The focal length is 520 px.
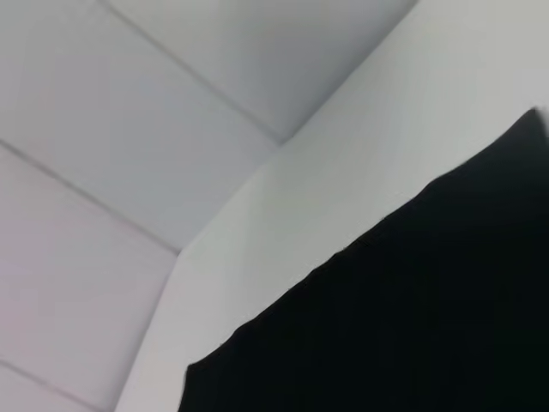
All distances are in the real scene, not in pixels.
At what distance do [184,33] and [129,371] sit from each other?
627 millimetres

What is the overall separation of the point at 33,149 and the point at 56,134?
0.07 meters

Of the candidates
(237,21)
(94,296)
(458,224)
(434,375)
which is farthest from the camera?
(94,296)

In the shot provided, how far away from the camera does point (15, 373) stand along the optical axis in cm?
86.0

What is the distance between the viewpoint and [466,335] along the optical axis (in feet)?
1.10

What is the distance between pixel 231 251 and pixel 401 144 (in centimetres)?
41.8

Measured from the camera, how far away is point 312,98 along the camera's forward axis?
3.105 ft

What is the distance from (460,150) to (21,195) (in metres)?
0.88

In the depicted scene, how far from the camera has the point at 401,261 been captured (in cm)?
44.4

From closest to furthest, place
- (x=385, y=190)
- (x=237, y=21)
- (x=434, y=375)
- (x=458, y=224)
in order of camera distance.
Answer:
(x=434, y=375) < (x=458, y=224) < (x=385, y=190) < (x=237, y=21)

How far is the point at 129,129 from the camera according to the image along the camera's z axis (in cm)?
100.7

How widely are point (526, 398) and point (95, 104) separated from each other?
2.941ft

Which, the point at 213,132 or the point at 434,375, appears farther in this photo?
the point at 213,132

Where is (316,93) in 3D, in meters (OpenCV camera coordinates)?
(0.066, -0.206, 0.940)

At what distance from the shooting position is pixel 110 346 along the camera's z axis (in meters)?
1.00

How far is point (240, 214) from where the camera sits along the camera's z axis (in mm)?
987

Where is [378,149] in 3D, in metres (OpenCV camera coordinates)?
(0.118, -0.068, 0.621)

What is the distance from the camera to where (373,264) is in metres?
0.48

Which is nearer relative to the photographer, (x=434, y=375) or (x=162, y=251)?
(x=434, y=375)

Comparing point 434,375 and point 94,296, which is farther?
point 94,296

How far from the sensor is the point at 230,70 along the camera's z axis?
0.92 meters

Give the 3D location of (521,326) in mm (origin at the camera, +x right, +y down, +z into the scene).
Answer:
(141, 70, 305)

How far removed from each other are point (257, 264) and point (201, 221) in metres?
0.43
